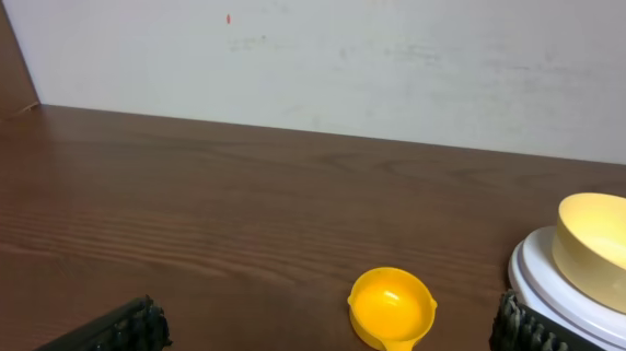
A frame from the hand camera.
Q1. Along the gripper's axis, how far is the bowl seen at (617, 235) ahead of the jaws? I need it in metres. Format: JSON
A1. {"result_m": 0.203}

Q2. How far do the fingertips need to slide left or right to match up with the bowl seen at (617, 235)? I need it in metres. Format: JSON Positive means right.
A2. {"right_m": 0.260}

